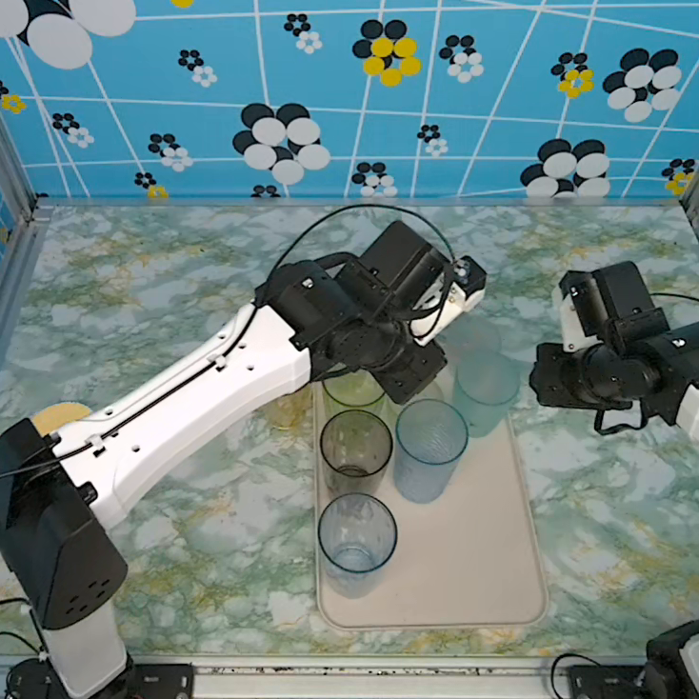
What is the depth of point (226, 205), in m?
1.23
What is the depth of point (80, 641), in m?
0.57
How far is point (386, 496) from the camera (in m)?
0.89
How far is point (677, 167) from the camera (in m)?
1.21
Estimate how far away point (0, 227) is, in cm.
120.4
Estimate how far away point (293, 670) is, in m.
0.79
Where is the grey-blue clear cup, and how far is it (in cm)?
(355, 543), 84.2 cm
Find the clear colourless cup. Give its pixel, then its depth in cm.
(470, 334), 97.7 cm
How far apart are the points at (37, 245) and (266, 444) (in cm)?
54.8
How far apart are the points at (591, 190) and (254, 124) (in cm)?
60.7
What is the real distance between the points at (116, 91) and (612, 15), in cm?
74.5
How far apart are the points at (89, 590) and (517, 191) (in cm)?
100.2
